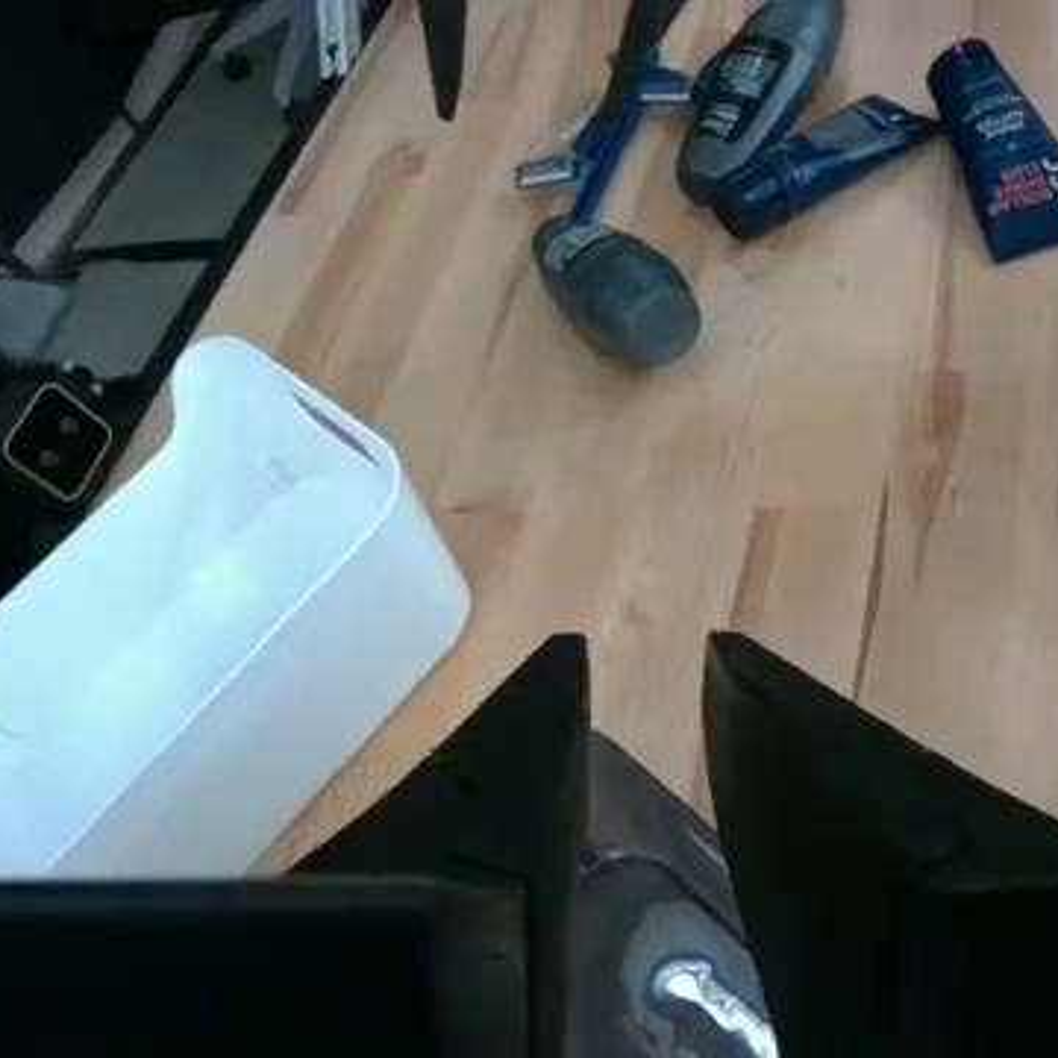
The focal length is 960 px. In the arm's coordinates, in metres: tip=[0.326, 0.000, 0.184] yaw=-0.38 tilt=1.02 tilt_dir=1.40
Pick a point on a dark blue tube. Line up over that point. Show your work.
Dark blue tube: pixel (815, 163)
Where the gripper would land: (848, 989)
Gap right in the picture ~ 0.041 m (measured parallel to the ground, though from here the point appears left of the landing spot)
Gap up in the picture ~ 0.312 m
Picture right, in the arm's axes = (cos(yaw), sin(yaw)) = (cos(-0.38), sin(-0.38)) = (0.929, -0.371)
Picture up, in the arm's axes = (-sin(yaw), cos(yaw)) = (0.371, 0.929)
Move = gap right * picture right + gap up * picture up = 0.041 * (0.929, -0.371) + 0.312 * (0.371, 0.929) = (0.154, 0.275) m
New position = tip + move = (0.326, 0.000) + (0.154, 0.275) = (0.480, 0.275) m
Distance to move = sqrt(0.154**2 + 0.275**2) = 0.315 m
Lined up already (within 0.02 m)? 0.315 >= 0.02, so no
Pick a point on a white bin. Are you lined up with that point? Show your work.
White bin: pixel (121, 730)
Where the gripper would land: (848, 989)
Gap right in the picture ~ -0.263 m
Gap up in the picture ~ 0.107 m
Picture right, in the arm's axes = (cos(yaw), sin(yaw)) = (cos(-0.38), sin(-0.38)) = (0.929, -0.371)
Picture up, in the arm's axes = (-sin(yaw), cos(yaw)) = (0.371, 0.929)
Move = gap right * picture right + gap up * picture up = -0.263 * (0.929, -0.371) + 0.107 * (0.371, 0.929) = (-0.205, 0.197) m
New position = tip + move = (0.326, 0.000) + (-0.205, 0.197) = (0.121, 0.197) m
Distance to move = sqrt((-0.205)**2 + 0.197**2) = 0.284 m
Lined up (within 0.02 m)? 0.284 >= 0.02, so no
